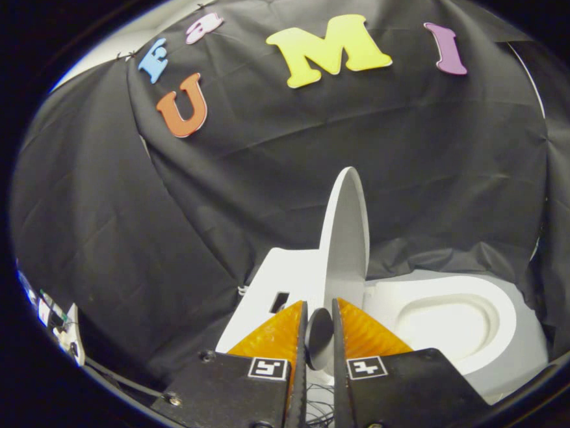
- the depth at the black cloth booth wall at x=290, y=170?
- Its depth is about 88.6 cm.
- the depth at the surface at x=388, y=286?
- Its depth is about 48.7 cm.
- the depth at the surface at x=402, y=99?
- Its depth is about 54.3 cm.
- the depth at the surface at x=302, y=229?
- Its depth is about 107.6 cm.
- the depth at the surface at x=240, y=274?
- Its depth is about 132.8 cm.
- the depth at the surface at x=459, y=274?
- Its depth is about 75.7 cm.
